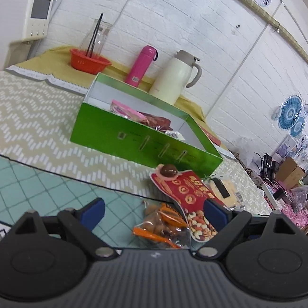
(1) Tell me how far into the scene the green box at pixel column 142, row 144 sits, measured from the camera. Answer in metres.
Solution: 0.277
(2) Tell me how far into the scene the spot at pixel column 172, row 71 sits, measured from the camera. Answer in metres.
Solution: 0.696
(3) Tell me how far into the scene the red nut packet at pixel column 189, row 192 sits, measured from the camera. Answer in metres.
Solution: 0.246
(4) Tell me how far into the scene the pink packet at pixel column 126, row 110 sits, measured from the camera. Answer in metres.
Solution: 0.349
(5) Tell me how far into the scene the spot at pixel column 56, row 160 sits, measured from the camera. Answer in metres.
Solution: 0.209
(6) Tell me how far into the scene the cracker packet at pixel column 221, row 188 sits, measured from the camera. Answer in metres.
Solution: 0.293
